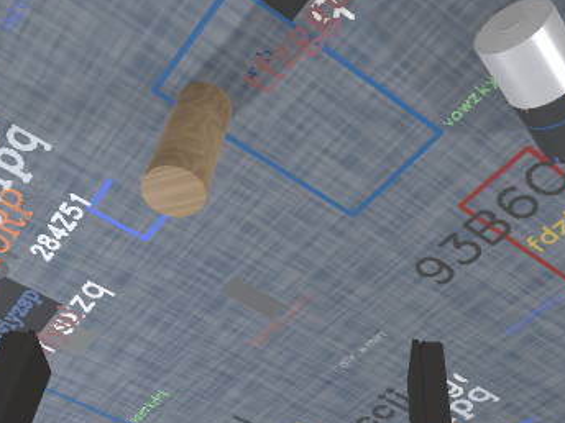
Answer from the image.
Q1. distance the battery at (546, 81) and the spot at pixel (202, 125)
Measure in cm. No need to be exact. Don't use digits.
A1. thirteen centimetres

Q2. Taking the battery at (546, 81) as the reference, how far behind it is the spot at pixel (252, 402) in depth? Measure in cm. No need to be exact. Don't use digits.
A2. twenty centimetres

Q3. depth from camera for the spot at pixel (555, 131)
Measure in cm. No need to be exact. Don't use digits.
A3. twenty-seven centimetres

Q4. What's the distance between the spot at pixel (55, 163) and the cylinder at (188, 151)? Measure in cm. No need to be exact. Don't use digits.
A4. ten centimetres

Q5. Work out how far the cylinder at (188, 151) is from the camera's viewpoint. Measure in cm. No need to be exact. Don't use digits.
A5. twenty-seven centimetres

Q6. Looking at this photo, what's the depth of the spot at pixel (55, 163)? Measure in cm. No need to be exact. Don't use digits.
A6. thirty-five centimetres

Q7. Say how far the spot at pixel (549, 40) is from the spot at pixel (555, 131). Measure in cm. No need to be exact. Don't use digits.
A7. four centimetres

